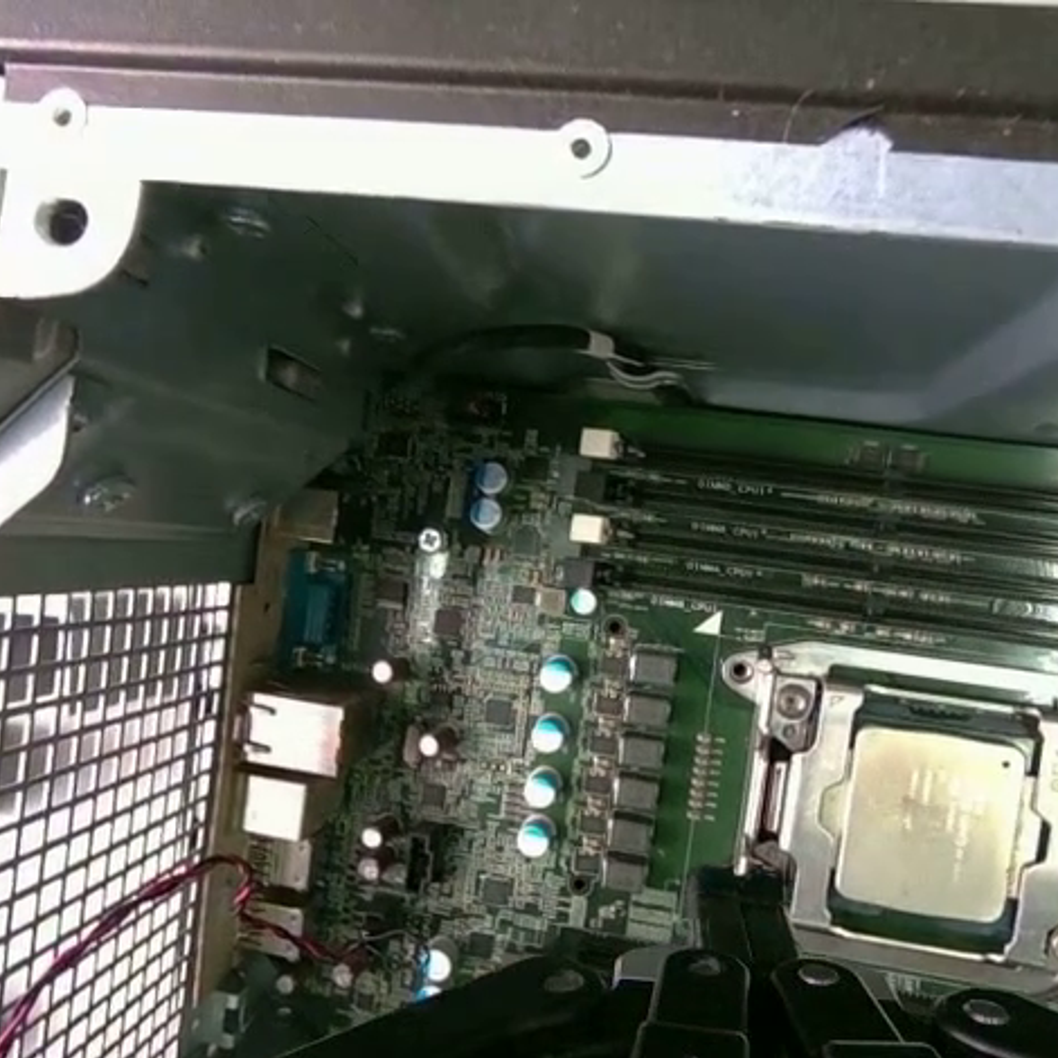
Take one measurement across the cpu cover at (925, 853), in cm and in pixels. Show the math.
Physical size ≈ 7.4 cm
Opposite edges: (907, 972), (955, 661)
Apparent size = sqrt((955 - 907)^2 + (972 - 661)^2) = 315 px
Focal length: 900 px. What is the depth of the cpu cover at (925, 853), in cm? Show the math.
Depth = focal length * physical size / apparent size = 900 * 7.4 / 315 = 21.1 cm
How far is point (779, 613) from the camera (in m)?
0.217
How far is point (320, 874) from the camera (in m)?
0.231
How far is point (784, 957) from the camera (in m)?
0.115
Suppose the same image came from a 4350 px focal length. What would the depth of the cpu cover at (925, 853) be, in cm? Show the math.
Depth = focal length * physical size / apparent size = 4350 * 7.4 / 315 = 102.2 cm
